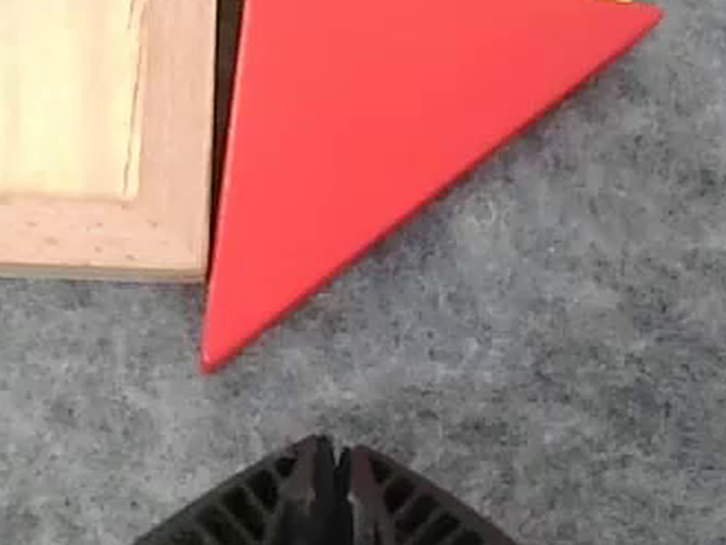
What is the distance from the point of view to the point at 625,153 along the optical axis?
0.169 metres

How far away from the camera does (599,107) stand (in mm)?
170

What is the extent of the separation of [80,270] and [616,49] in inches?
3.65

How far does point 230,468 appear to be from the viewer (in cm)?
14.7

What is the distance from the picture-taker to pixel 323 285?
152 mm

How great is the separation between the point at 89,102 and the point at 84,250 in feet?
0.075

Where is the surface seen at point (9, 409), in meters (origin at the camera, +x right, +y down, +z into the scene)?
(-0.050, 0.019, 0.143)

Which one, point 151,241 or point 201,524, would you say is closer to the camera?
point 201,524

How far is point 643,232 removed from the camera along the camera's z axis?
0.546 feet

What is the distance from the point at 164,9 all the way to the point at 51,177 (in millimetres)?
30

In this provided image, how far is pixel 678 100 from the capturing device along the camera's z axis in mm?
173

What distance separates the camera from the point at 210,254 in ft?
0.492

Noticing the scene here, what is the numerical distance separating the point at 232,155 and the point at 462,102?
3.8cm

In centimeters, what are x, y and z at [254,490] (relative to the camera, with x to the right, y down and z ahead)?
(-1.2, 2.5, 11.5)

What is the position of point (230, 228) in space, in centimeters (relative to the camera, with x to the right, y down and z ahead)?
(-1.9, -0.6, 14.8)

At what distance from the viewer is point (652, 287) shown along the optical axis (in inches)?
6.48

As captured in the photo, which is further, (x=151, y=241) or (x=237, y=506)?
(x=151, y=241)

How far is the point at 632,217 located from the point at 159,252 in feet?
0.254

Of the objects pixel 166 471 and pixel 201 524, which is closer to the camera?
pixel 201 524

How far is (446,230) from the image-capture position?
160mm

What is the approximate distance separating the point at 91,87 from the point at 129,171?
0.014 metres
